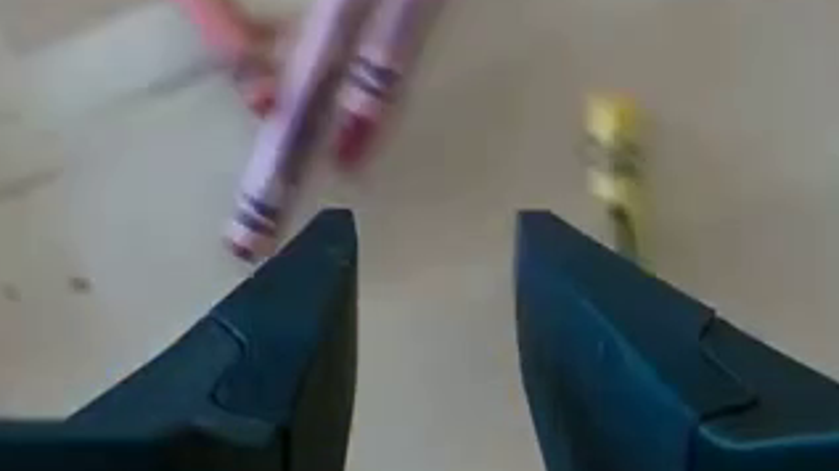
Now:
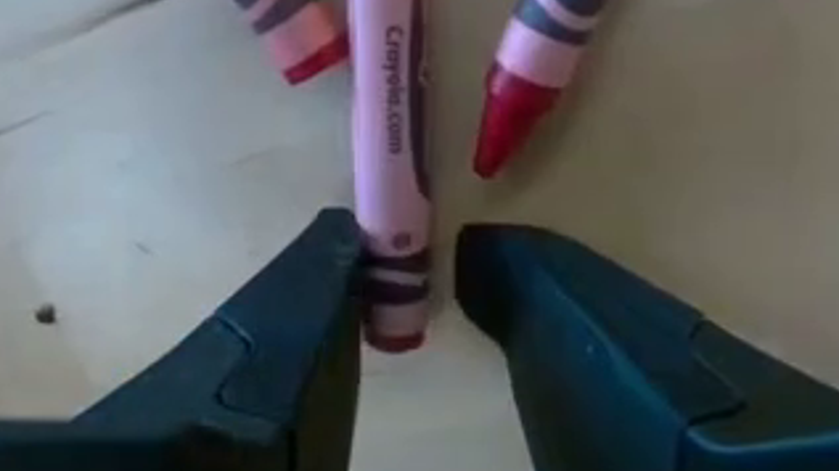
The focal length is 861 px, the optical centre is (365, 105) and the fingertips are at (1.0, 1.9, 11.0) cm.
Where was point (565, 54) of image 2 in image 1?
[378, 104]
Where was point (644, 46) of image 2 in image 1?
[416, 103]
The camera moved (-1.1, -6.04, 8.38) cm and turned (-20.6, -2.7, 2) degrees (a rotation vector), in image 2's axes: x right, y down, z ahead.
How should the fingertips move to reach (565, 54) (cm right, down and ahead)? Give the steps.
Match in image 1: (378, 104)
Lens distortion: small
Without the rotation = (378, 104) rotated by (20.6, 2.7, -2) degrees = (416, -221)
Parallax in y = -221 - 54 = -275 px
Pixels from centre = -221 - 105 = -326 px
Depth = (focal length * move down - pixels from centre * move ahead) / parallax = (861 * (-6.04) - (-326) * 8.38) / (-275) = (-5200.44 - (-2731.88)) / (-275) = -2468.56 / (-275) = 9.0 cm
Right of the camera = (x - centre x) * depth / focal length = (565 - 365) * 9.0 / 861 = 2.1 cm
Down from the camera = (y - centre y) * depth / focal length = (54 - 105) * 9.0 / 861 = -0.5 cm
Offset = (right, down, depth) - fingertips = (2.1, -0.5, 9.0) - (1.0, 1.9, 11.0) = (1.1, -2.4, -2.0) cm
If I closed now, would that point be between the fingertips? no
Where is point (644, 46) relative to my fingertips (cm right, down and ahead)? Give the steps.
Match in image 1: (416, 103)
Lens distortion: small
Without the rotation = (416, 103) rotated by (20.6, 2.7, -2) degrees = (456, -224)
Parallax in y = -224 - 46 = -270 px
Pixels from centre = -224 - 105 = -329 px
Depth = (focal length * move down - pixels from centre * move ahead) / parallax = (861 * (-6.04) - (-329) * 8.38) / (-270) = (-5200.44 - (-2757.02)) / (-270) = -2443.42 / (-270) = 9.0 cm
Right of the camera = (x - centre x) * depth / focal length = (644 - 365) * 9.0 / 861 = 2.9 cm
Down from the camera = (y - centre y) * depth / focal length = (46 - 105) * 9.0 / 861 = -0.6 cm
Offset = (right, down, depth) - fingertips = (2.9, -0.6, 9.0) - (1.0, 1.9, 11.0) = (1.9, -2.5, -2.0) cm
If I closed now, would that point be between the fingertips? no
